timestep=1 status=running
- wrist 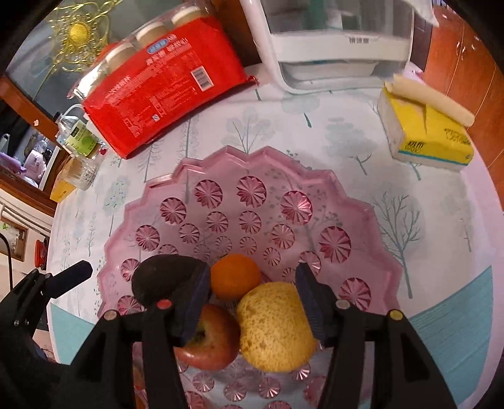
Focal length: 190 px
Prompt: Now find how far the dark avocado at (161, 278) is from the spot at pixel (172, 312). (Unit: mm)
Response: 86 mm

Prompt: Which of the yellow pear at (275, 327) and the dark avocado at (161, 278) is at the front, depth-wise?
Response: the yellow pear

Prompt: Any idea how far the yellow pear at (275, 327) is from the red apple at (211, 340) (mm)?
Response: 55 mm

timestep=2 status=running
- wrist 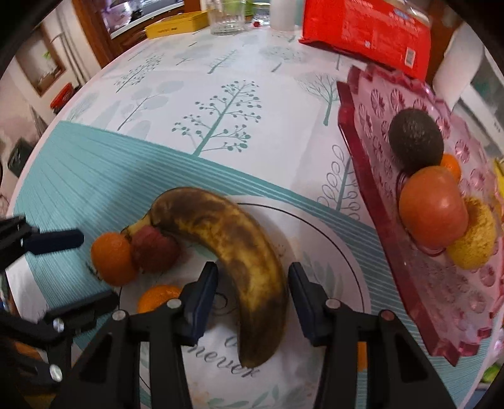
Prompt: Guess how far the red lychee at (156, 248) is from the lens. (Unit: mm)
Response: 106 mm

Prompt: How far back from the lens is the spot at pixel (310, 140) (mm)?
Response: 163 mm

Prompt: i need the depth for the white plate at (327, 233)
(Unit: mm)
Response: 136 mm

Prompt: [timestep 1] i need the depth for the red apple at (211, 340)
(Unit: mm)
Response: 122 mm

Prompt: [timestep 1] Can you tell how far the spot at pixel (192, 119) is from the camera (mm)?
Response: 307 mm

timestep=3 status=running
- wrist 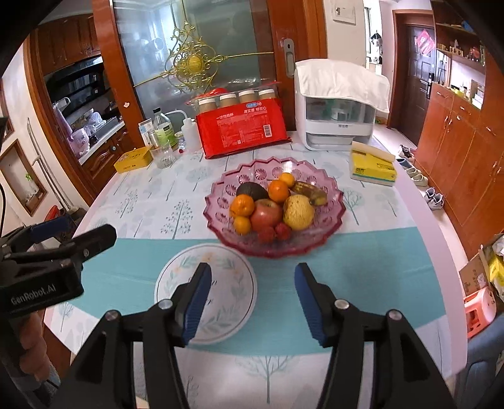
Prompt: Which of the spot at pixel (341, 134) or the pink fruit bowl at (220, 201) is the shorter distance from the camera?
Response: the pink fruit bowl at (220, 201)

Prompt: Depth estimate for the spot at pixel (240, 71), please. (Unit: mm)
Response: 580 mm

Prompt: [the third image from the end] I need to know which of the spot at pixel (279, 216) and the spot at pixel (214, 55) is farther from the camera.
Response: the spot at pixel (214, 55)

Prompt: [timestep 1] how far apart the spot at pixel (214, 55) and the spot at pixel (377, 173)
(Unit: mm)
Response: 300 mm

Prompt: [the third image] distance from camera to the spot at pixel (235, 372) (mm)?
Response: 227 mm

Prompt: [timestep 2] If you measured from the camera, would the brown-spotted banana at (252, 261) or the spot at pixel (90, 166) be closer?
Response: the brown-spotted banana at (252, 261)

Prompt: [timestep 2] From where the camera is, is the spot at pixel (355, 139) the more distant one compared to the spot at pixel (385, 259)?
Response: no

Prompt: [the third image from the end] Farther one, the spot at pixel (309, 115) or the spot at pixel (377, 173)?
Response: the spot at pixel (309, 115)

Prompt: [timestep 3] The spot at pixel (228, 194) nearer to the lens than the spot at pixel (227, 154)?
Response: yes

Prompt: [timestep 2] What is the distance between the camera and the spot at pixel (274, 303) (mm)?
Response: 97 mm

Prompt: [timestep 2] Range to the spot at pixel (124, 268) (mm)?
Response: 102 mm

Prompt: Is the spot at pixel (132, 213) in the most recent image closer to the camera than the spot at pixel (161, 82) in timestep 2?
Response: no

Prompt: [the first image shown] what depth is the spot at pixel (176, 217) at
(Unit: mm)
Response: 192 mm

